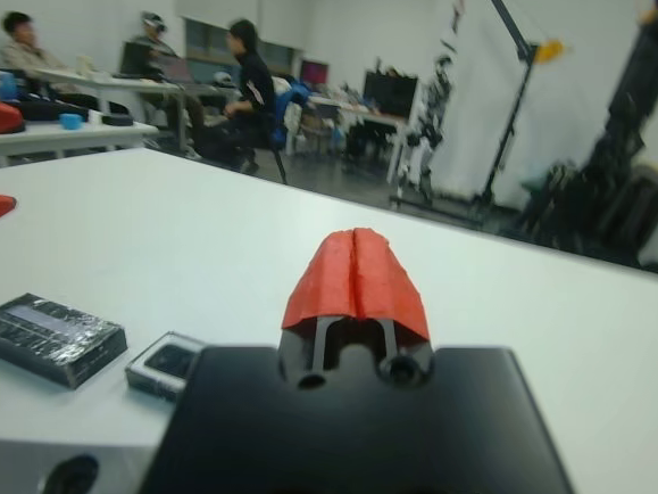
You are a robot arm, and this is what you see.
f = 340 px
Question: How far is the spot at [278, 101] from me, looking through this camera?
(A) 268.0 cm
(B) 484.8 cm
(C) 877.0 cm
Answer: A

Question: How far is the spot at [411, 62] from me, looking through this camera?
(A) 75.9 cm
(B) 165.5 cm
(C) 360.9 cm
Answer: C

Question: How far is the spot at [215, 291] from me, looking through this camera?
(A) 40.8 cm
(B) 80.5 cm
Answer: A

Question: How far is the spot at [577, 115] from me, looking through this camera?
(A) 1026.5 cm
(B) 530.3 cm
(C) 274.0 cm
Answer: C

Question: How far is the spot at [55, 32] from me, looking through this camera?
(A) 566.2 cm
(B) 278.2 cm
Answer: B

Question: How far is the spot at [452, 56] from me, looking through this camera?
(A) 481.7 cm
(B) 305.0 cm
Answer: B

